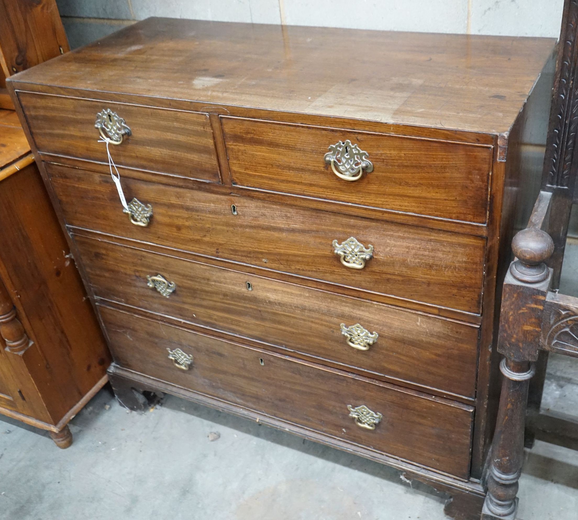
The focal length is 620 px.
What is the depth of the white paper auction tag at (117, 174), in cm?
139.9
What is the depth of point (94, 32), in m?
1.92
